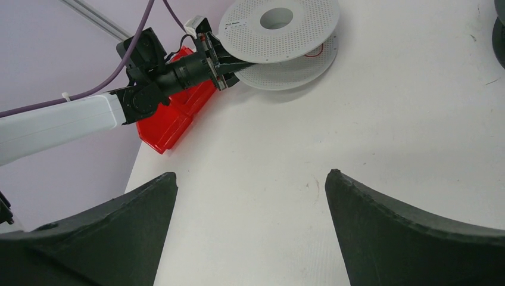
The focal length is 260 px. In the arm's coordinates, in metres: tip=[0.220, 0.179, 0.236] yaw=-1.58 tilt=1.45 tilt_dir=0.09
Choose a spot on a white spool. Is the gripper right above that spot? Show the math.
White spool: at (272, 30)
Going straight down, the gripper lands at: (373, 236)
Gap right in the image ≈ -0.052 m
Gap up in the image ≈ 0.314 m
Image right, in the arm's axes = (cos(yaw), sin(yaw)) = (cos(-1.58), sin(-1.58)) = (-0.009, -1.000)
Image up, in the arm's axes = (-sin(yaw), cos(yaw)) = (1.000, -0.009)
Move = gap right × image right + gap up × image up = -0.052 × (-0.009, -1.000) + 0.314 × (1.000, -0.009) = (0.314, 0.049) m
New position = tip + move = (0.220, 0.179) + (0.314, 0.049) = (0.534, 0.228) m
Length of the move = √(0.314² + 0.049²) = 0.318 m
Lined up (within 0.02 m)? 0.318 ≥ 0.02, so no
